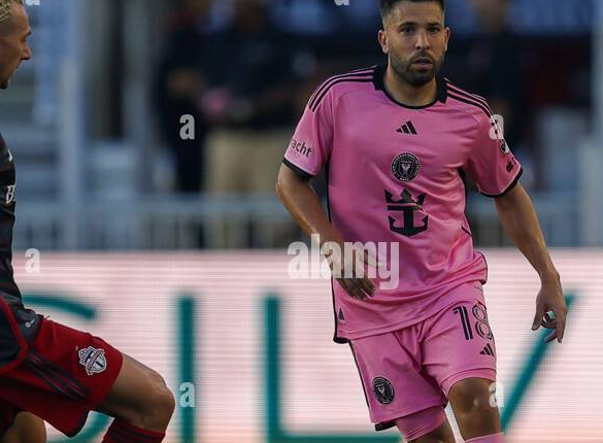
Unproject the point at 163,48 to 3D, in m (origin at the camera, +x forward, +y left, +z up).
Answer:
(19.32, 1.10, 1.38)

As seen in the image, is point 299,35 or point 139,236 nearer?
point 139,236

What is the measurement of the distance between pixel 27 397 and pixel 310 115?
1488 millimetres

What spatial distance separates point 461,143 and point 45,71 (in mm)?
12653

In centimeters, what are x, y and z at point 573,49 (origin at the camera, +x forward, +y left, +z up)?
(2663, -301, 189)

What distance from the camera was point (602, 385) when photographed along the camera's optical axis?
15.8 metres

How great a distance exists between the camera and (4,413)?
793cm

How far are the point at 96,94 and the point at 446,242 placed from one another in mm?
14482

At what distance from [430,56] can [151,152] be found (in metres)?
14.3

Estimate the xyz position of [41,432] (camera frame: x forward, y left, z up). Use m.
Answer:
(8.03, 0.87, -0.70)

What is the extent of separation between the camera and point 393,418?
852 cm

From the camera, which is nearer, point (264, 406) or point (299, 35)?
point (264, 406)

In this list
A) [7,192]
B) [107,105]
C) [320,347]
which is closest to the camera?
[7,192]

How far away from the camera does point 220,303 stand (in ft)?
53.1

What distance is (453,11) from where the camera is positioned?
2626 centimetres

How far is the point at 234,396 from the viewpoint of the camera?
52.8 ft

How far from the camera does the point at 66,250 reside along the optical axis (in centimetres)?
1655

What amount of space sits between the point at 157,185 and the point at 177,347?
673 cm

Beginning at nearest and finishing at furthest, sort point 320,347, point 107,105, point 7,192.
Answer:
point 7,192, point 320,347, point 107,105

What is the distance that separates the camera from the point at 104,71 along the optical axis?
2339 centimetres

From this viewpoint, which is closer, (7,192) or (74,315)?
(7,192)

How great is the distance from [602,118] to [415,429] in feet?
38.2

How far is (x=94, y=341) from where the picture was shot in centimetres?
786
